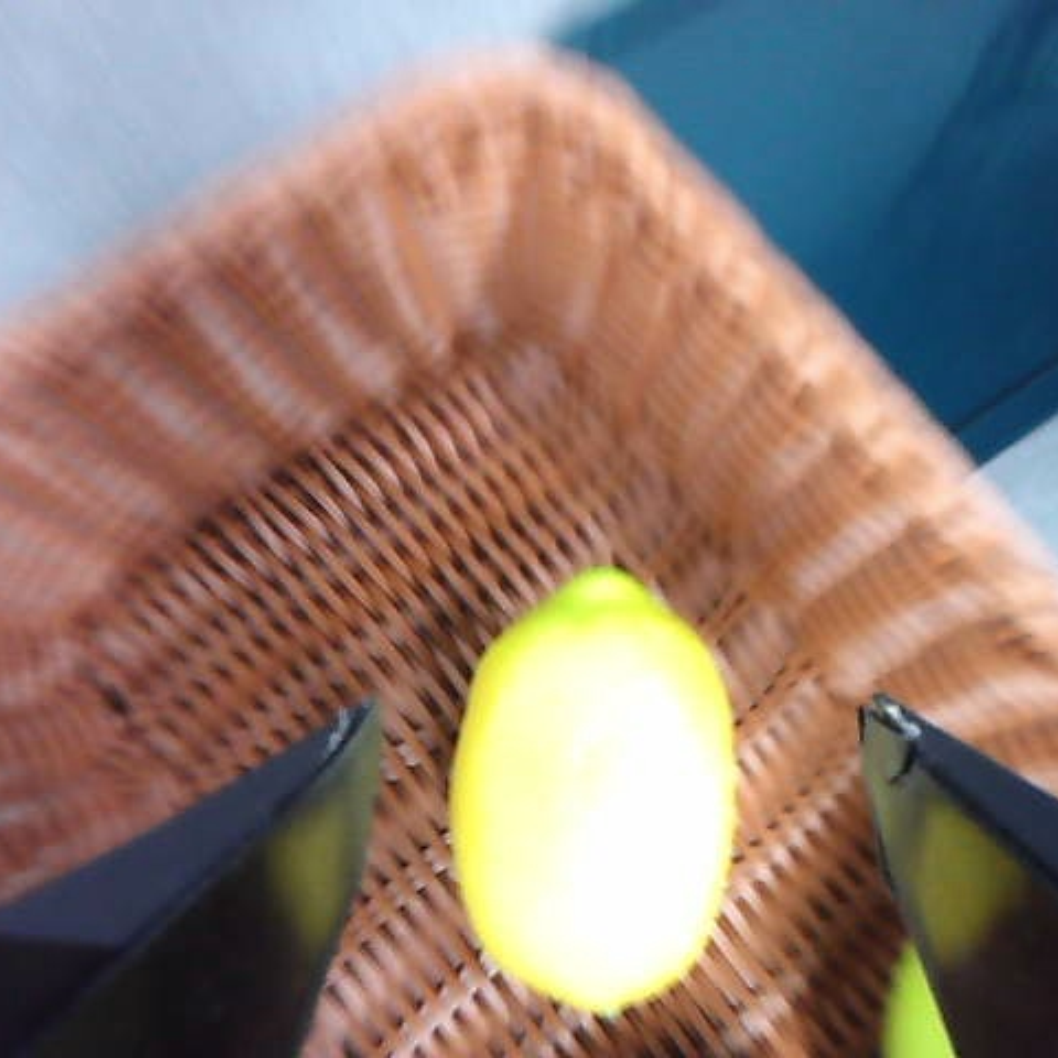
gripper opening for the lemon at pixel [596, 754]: 54 millimeters
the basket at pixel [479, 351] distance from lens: 259 millimeters
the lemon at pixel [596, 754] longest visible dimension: 80 millimeters
